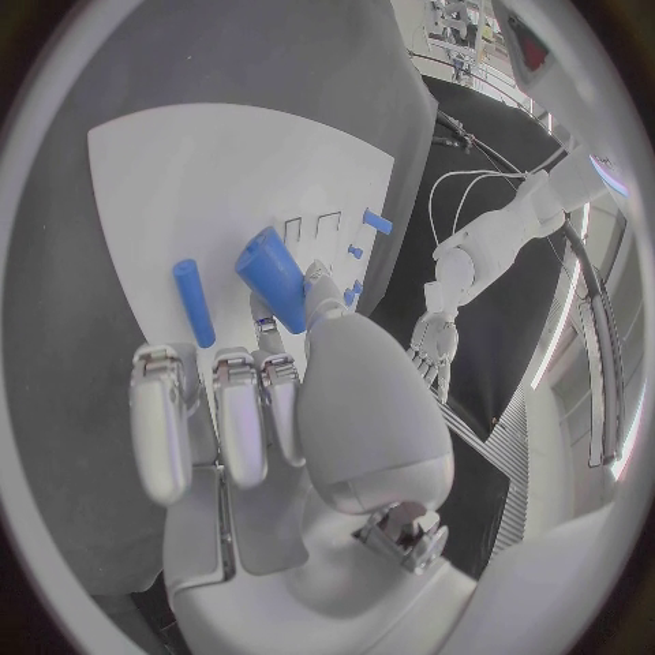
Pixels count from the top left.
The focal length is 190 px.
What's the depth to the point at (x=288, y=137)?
10.9 centimeters.

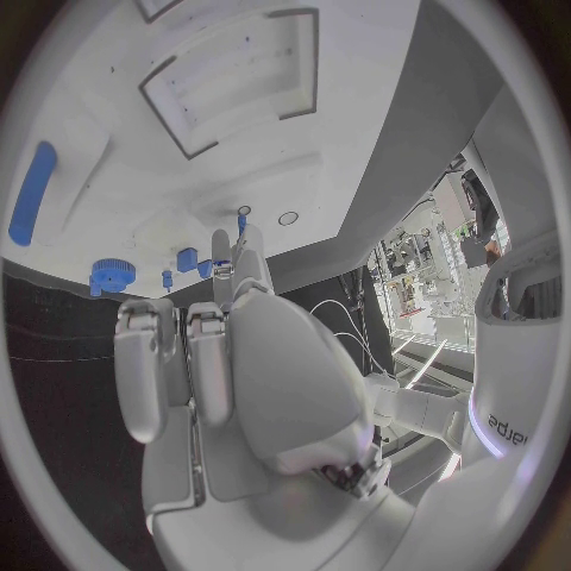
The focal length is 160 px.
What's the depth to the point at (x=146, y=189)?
8.3 centimeters.

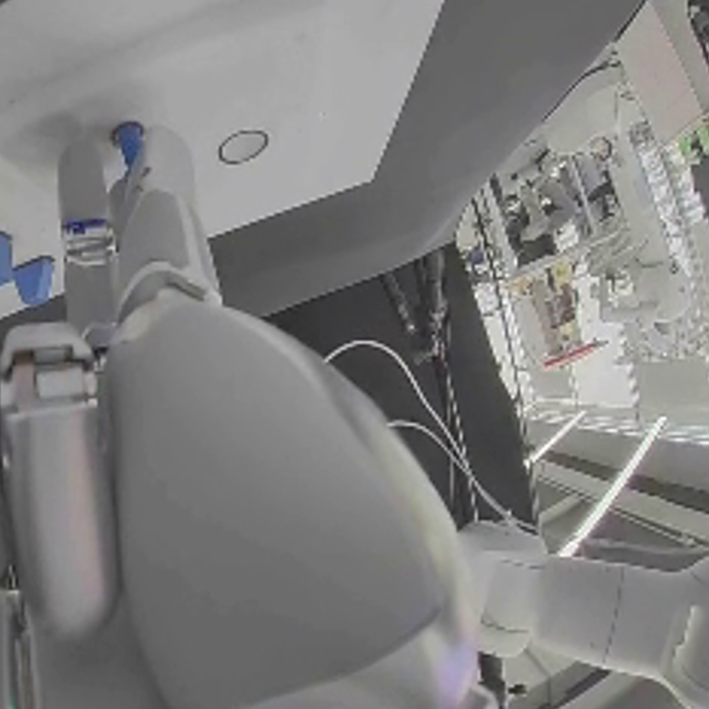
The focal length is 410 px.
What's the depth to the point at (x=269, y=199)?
22.8 centimeters.

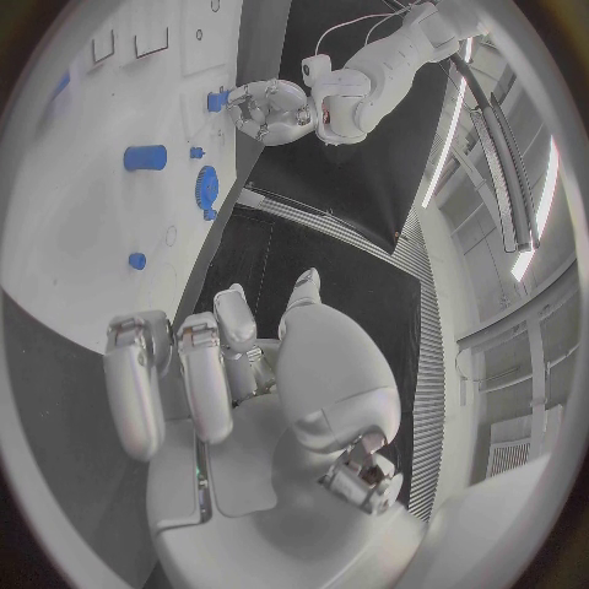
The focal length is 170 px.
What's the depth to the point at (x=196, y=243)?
27.4 centimeters.

